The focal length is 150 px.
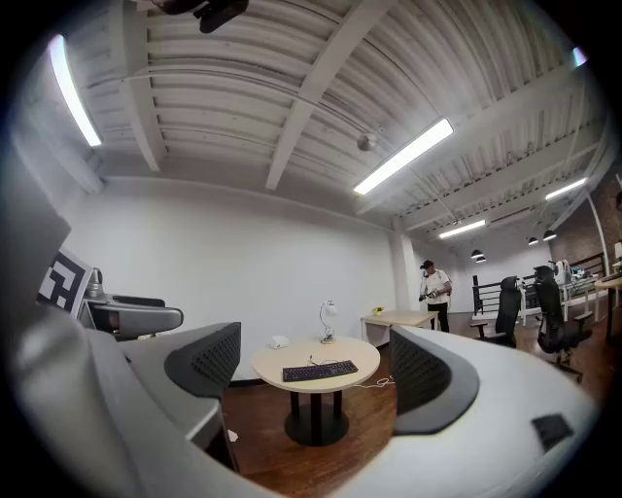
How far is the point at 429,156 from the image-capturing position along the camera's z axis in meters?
1.42

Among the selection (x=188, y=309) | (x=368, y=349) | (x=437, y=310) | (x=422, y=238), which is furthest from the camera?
(x=422, y=238)

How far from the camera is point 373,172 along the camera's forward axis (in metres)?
1.35

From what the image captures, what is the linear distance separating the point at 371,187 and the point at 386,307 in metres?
2.50

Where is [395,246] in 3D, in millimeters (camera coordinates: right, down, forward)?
(2060, -116, 3332)

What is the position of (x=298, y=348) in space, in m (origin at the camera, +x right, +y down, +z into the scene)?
(-0.111, 0.860, 1.155)

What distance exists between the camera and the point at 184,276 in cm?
139.3

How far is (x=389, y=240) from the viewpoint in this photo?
3.36 m

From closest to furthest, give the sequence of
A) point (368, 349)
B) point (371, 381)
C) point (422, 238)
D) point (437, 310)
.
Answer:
point (368, 349) → point (371, 381) → point (437, 310) → point (422, 238)

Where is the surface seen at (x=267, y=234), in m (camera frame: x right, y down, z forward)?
(-0.610, -0.229, 1.996)

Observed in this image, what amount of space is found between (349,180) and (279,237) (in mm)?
1504

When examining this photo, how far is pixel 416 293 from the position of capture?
3.09 meters

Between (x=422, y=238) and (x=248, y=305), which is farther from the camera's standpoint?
(x=422, y=238)

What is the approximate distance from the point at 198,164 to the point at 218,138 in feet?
1.70

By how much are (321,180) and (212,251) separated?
6.384ft

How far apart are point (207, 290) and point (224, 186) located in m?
1.37

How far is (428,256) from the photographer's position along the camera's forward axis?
14.029 feet

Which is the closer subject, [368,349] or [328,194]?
[368,349]

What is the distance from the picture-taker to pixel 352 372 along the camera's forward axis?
70.6cm

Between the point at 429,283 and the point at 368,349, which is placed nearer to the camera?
the point at 368,349

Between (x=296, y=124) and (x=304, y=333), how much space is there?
247.8cm

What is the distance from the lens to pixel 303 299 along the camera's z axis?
2041 millimetres

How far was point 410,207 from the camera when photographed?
3.04 metres
